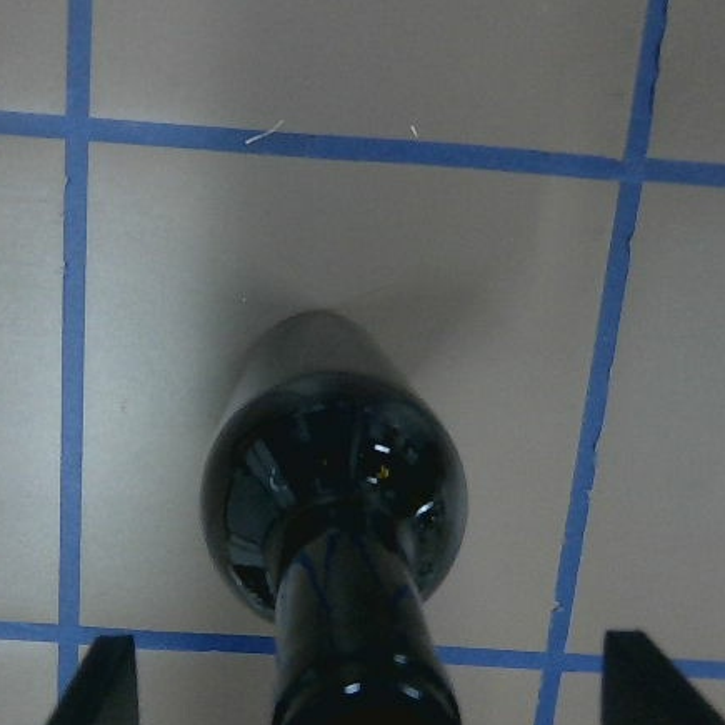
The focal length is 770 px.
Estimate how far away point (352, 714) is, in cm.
11.4
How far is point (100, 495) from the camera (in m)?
0.36
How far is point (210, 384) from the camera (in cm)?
35.3
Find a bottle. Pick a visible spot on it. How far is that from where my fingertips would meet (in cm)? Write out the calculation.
Where the fingertips would meet: pixel (364, 651), depth ≈ 16.0 cm
Bottle: pixel (335, 489), depth ≈ 18.2 cm
Ahead = object depth - fingertip depth = 18.2 - 16.0 = 2.2 cm
Right of the fingertips ≈ -0.5 cm
Down from the fingertips ≈ -3.0 cm
Distance = √(ahead² + right² + down²) = √(2.2² + (-0.5)² + (-3.0)²) = 3.8 cm
